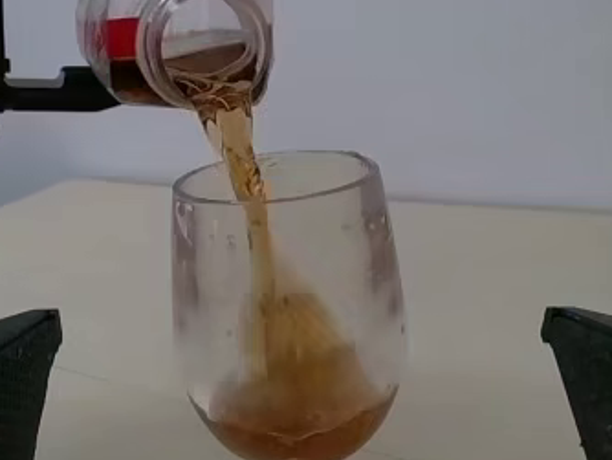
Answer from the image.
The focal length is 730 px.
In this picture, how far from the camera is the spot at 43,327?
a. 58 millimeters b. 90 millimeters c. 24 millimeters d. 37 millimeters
b
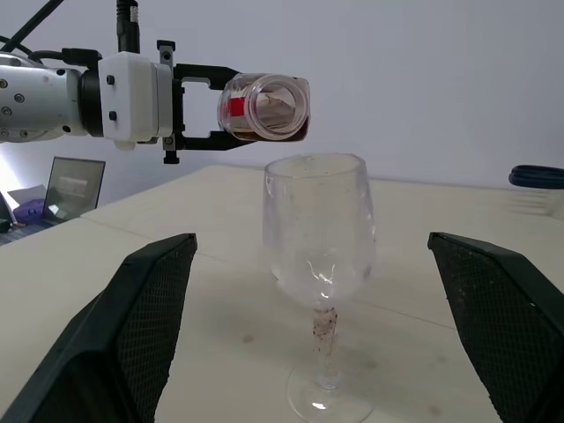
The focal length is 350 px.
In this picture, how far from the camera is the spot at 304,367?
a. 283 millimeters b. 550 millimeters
a
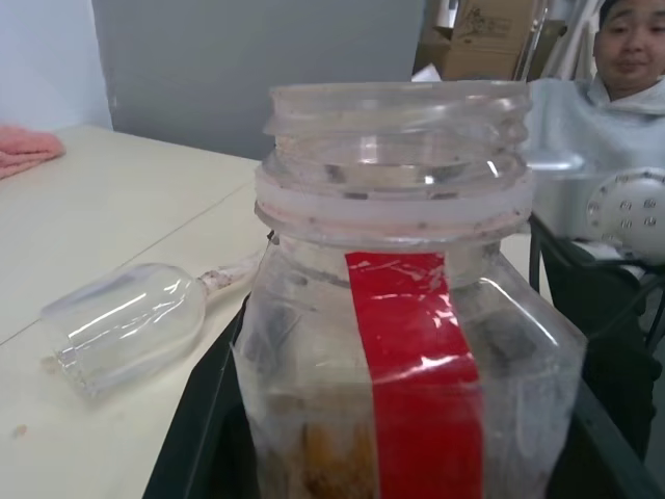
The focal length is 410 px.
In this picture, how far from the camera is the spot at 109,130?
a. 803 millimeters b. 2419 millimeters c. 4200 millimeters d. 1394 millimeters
a
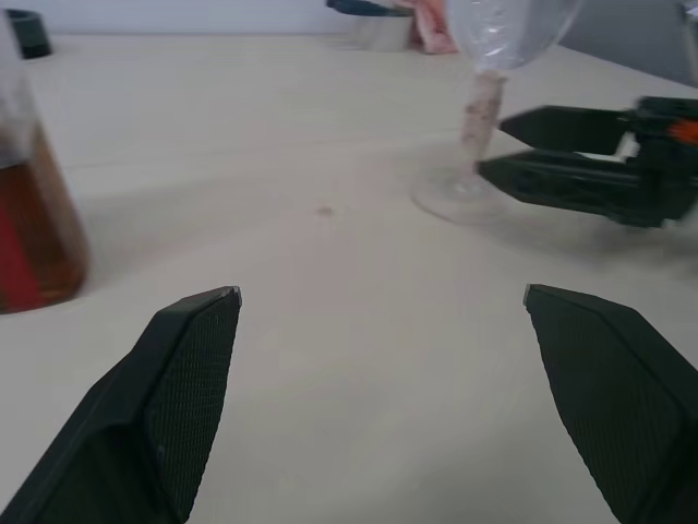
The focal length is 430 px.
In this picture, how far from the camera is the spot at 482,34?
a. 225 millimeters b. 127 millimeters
a
